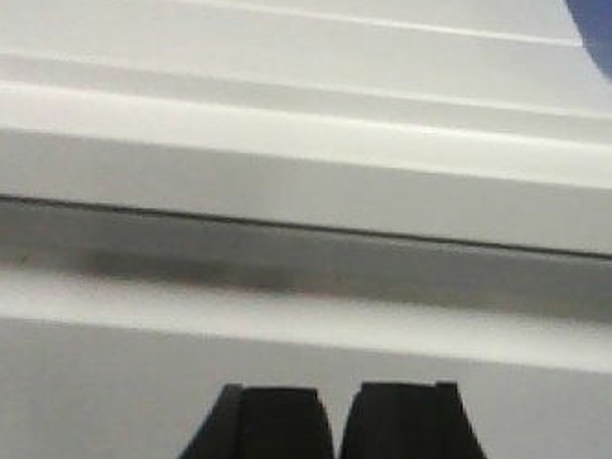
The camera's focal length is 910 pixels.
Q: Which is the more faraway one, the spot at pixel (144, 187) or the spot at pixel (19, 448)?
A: The spot at pixel (19, 448).
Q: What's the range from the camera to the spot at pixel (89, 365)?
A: Approx. 29.6 cm.
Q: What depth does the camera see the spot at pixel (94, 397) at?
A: Approx. 30.4 cm.
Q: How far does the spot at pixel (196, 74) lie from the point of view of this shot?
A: Approx. 26.9 cm.
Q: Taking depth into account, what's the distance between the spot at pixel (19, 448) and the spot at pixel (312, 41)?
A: Approx. 17.1 cm.
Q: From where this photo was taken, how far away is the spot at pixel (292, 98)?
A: Approx. 26.8 cm.
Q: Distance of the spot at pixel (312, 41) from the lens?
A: Approx. 29.9 cm.
